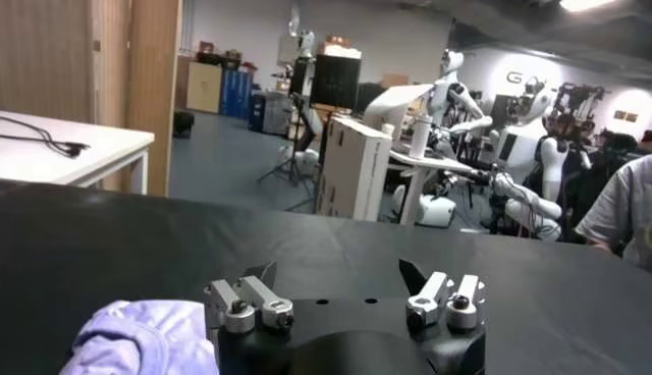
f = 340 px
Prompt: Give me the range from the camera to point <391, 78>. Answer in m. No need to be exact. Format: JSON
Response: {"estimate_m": 6.2}

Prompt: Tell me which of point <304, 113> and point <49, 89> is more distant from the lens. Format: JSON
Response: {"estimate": "point <304, 113>"}

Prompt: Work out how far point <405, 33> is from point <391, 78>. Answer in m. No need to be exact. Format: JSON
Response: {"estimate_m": 0.8}

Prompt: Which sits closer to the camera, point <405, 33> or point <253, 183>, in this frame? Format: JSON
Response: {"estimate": "point <253, 183>"}

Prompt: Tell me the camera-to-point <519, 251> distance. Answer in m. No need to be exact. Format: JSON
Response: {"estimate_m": 0.7}

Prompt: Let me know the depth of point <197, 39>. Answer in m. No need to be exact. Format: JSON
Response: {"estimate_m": 6.3}

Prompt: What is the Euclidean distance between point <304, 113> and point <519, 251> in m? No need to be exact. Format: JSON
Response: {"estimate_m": 3.3}

